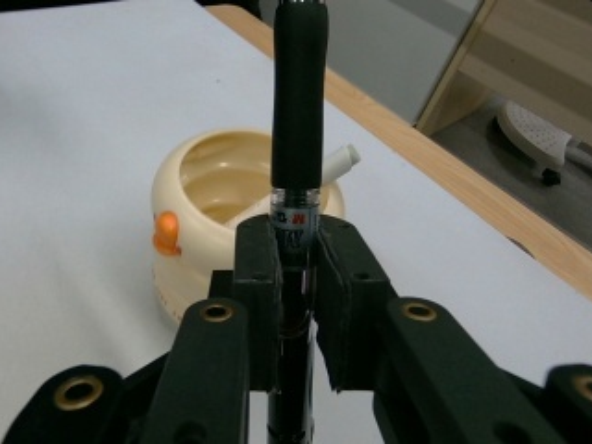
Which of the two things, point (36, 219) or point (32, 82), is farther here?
point (32, 82)

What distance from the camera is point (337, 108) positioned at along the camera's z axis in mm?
504

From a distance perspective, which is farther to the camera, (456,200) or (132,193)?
(456,200)

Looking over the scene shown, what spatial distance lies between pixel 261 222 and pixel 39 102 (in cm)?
35.6

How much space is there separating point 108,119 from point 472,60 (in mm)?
1311

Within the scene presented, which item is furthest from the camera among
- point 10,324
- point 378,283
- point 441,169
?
point 441,169

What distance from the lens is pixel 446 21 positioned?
1.32 meters

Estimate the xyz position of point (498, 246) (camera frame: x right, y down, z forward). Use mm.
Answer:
(176, 22, 371)

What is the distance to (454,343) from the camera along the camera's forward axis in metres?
0.06

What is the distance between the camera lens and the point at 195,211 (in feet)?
0.59

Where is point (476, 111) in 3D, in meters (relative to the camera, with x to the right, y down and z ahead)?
(0.815, -0.502, 1.915)

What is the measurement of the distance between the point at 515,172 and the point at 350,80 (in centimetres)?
73.0

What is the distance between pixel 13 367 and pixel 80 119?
229 mm

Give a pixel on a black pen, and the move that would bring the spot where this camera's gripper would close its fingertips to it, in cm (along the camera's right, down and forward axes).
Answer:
(296, 111), offset (0.2, -3.0, -2.6)

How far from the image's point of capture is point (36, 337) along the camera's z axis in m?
0.22

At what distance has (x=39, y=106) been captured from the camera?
346 mm

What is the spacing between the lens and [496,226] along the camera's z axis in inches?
16.70

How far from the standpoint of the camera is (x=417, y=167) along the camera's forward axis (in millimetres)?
460
